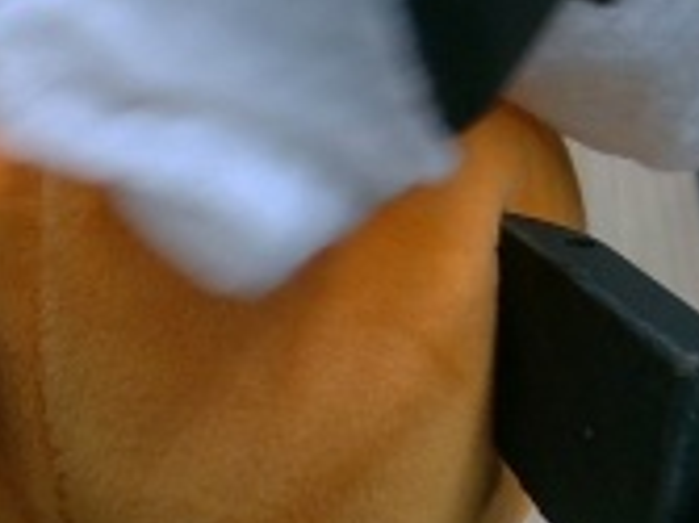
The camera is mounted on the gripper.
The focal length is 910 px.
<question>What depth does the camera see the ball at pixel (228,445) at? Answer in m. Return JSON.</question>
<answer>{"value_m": 0.08}</answer>
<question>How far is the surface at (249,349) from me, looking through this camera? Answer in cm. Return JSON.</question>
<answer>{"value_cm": 9}</answer>
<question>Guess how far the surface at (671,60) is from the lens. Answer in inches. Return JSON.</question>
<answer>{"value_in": 4}</answer>
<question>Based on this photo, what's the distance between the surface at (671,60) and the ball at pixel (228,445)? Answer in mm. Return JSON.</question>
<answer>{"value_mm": 58}</answer>
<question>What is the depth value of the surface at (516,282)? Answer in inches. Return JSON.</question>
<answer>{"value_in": 4}</answer>
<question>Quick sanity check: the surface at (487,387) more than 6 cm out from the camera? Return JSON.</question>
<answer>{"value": true}</answer>
